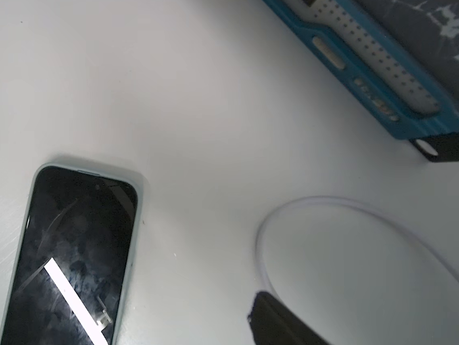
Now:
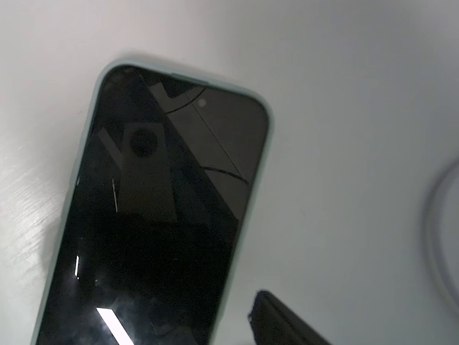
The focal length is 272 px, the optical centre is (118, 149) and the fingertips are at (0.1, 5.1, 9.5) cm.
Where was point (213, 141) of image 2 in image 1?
[106, 206]
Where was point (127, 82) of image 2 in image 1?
[52, 176]
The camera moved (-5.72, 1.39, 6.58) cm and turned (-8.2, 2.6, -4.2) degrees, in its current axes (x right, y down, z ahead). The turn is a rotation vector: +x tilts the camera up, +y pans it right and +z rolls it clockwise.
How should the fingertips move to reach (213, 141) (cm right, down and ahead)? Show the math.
Match in image 1: (106, 206)
Lens distortion: small
Without the rotation = (106, 206) rotated by (8.2, -2.6, 4.2) degrees = (91, 165)
Shift in x = 91 − 213 = -122 px
Pixels from centre = 91 − 118 = -27 px
Depth = (focal length × move right − pixels from centre × move ahead) / shift = (272 × (-5.72) − (-27) × 6.58) / (-122) = (-1555.84 − (-177.66)) / (-122) = -1378.18 / (-122) = 11.3 cm
Right of the camera = (x − centre x) × depth / focal length = (213 − 118) × 11.3 / 272 = 3.9 cm
Down from the camera = (y − centre y) × depth / focal length = (141 − 149) × 11.3 / 272 = -0.3 cm
Offset = (right, down, depth) − fingertips = (3.9, -0.3, 11.3) − (0.1, 5.1, 9.5) = (3.8, -5.4, 1.8) cm
Between the fingers? no
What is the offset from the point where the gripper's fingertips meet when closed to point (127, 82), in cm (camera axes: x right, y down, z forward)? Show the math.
Match in image 1: (52, 176)
Lens distortion: small
Without the rotation = (52, 176) rotated by (8.2, -2.6, 4.2) degrees = (39, 132)
Shift in x = 39 − 127 = -88 px
Pixels from centre = 39 − 118 = -79 px
Depth = (focal length × move right − pixels from centre × move ahead) / shift = (272 × (-5.72) − (-79) × 6.58) / (-88) = (-1555.84 − (-519.82)) / (-88) = -1036.02 / (-88) = 11.8 cm
Right of the camera ≈ 0.4 cm
Down from the camera ≈ -2.7 cm
Offset = (right, down, depth) − fingertips = (0.4, -2.7, 11.8) − (0.1, 5.1, 9.5) = (0.3, -7.8, 2.3) cm
Between the fingers? no
